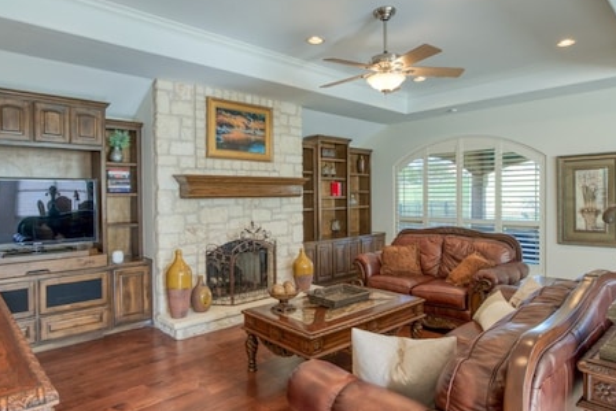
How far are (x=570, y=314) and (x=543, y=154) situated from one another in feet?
16.1

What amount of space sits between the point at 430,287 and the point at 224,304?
7.60ft

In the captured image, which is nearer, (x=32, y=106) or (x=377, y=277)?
(x=32, y=106)

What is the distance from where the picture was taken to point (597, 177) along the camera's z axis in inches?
206

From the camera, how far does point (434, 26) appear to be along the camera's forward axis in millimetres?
3785

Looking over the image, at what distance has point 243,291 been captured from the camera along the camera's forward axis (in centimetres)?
507

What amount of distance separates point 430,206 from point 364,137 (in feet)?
5.71

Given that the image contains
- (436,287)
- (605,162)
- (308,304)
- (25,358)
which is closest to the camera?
(25,358)

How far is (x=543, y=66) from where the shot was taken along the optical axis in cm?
494

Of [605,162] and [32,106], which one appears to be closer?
[32,106]

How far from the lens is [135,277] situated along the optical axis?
426 cm

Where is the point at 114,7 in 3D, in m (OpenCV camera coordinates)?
(-1.61, -1.64, 3.27)

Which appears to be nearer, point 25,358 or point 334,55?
point 25,358

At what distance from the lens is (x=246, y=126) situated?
5001 millimetres

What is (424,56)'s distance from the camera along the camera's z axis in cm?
308

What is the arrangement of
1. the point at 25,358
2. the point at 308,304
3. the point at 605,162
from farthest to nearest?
the point at 605,162, the point at 308,304, the point at 25,358

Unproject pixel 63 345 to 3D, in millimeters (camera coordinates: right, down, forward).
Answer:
(-2384, 1370, 3810)

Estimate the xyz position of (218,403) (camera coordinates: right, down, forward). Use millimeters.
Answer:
(-629, 1386, 2779)

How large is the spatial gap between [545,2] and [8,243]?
515cm

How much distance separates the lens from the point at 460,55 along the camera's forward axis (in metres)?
4.54

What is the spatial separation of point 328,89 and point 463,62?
5.22 ft

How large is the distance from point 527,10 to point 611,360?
125 inches

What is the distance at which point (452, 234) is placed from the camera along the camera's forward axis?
5.05 m
